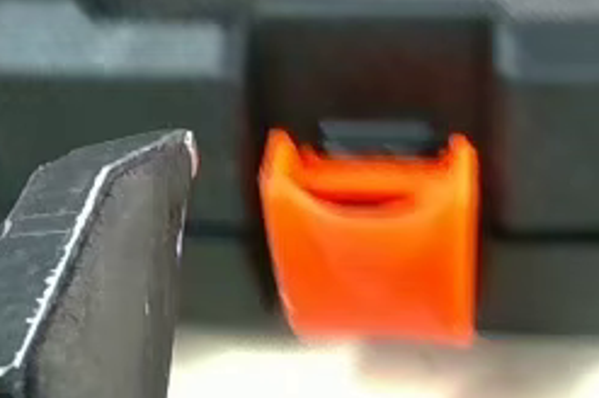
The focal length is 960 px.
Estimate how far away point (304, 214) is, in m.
0.132
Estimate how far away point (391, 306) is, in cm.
14.0
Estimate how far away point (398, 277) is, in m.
0.136
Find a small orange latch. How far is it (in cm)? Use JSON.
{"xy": [369, 229], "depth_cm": 13.2}
